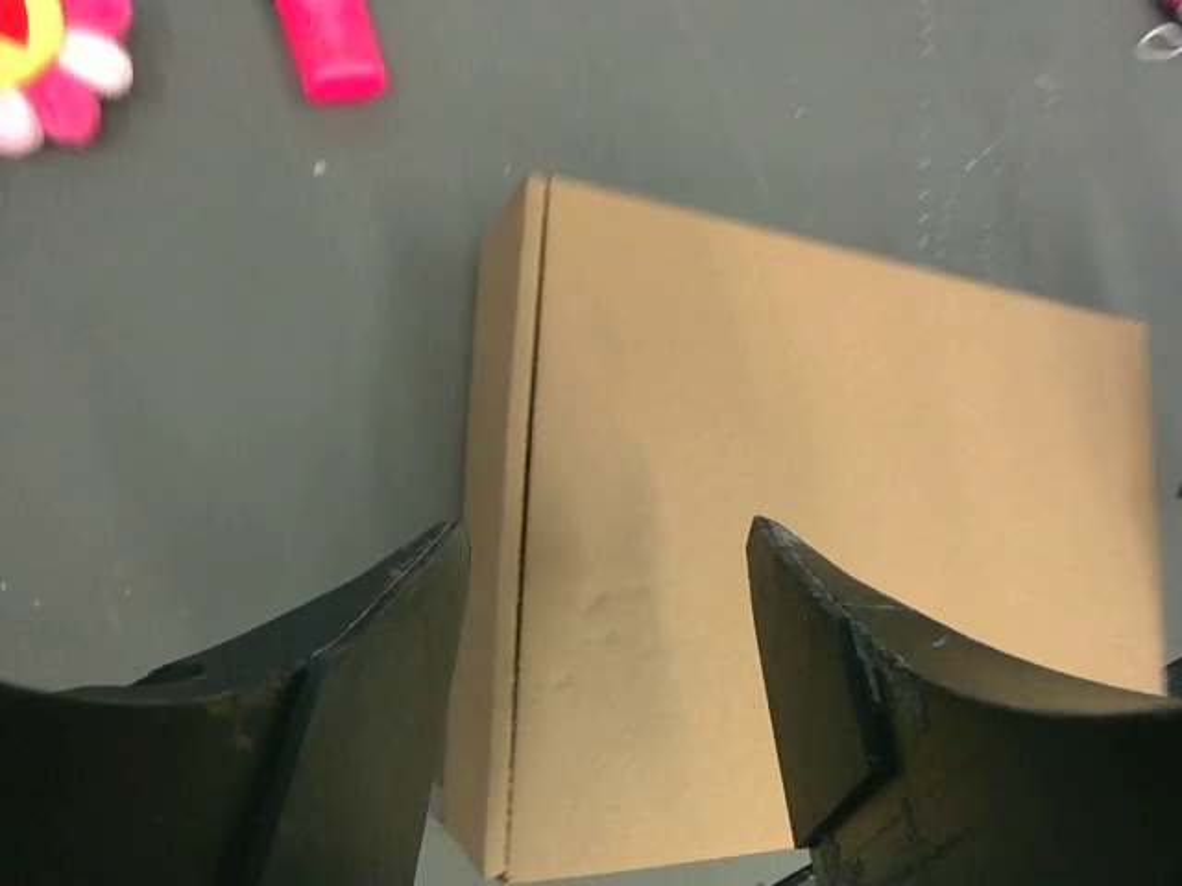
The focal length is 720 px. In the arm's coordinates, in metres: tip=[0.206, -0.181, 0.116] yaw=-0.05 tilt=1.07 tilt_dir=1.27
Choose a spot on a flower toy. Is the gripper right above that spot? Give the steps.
Flower toy: pixel (63, 56)
Spot straight below the gripper: (545, 540)
Offset right in the image ≈ -0.125 m
Offset up in the image ≈ 0.131 m
Image right, in the arm's axes = (cos(yaw), sin(yaw)) = (cos(-0.05), sin(-0.05)) = (0.999, -0.050)
Image up, in the arm's axes = (-sin(yaw), cos(yaw)) = (0.050, 0.999)
Move = offset right × image right + offset up × image up = -0.125 × (0.999, -0.050) + 0.131 × (0.050, 0.999) = (-0.118, 0.137) m
Target = tip + move = (0.206, -0.181) + (-0.118, 0.137) = (0.088, -0.044) m
Length of the move = √((-0.118)² + 0.137²) = 0.181 m
Lined up (within 0.02 m)? 0.181 ≥ 0.02, so no
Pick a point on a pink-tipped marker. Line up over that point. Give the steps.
Pink-tipped marker: pixel (329, 35)
Spot straight below the gripper: (545, 540)
Offset right in the image ≈ -0.058 m
Offset up in the image ≈ 0.155 m
Image right, in the arm's axes = (cos(yaw), sin(yaw)) = (cos(-0.05), sin(-0.05)) = (0.999, -0.050)
Image up, in the arm's axes = (-sin(yaw), cos(yaw)) = (0.050, 0.999)
Move = offset right × image right + offset up × image up = -0.058 × (0.999, -0.050) + 0.155 × (0.050, 0.999) = (-0.050, 0.158) m
Target = tip + move = (0.206, -0.181) + (-0.050, 0.158) = (0.156, -0.023) m
Length of the move = √((-0.050)² + 0.158²) = 0.166 m
Lined up before moving (within 0.02 m)? 0.166 ≥ 0.02, so no
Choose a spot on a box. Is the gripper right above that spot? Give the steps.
Box: pixel (687, 373)
Spot straight below the gripper: (545, 540)
Offset right in the image ≈ 0.042 m
Offset up in the image ≈ 0.047 m
Image right, in the arm's axes = (cos(yaw), sin(yaw)) = (cos(-0.05), sin(-0.05)) = (0.999, -0.050)
Image up, in the arm's axes = (-sin(yaw), cos(yaw)) = (0.050, 0.999)
Move = offset right × image right + offset up × image up = 0.042 × (0.999, -0.050) + 0.047 × (0.050, 0.999) = (0.044, 0.045) m
Target = tip + move = (0.206, -0.181) + (0.044, 0.045) = (0.250, -0.136) m
Length of the move = √(0.044² + 0.045²) = 0.063 m
Lined up (within 0.02 m)? 0.063 ≥ 0.02, so no
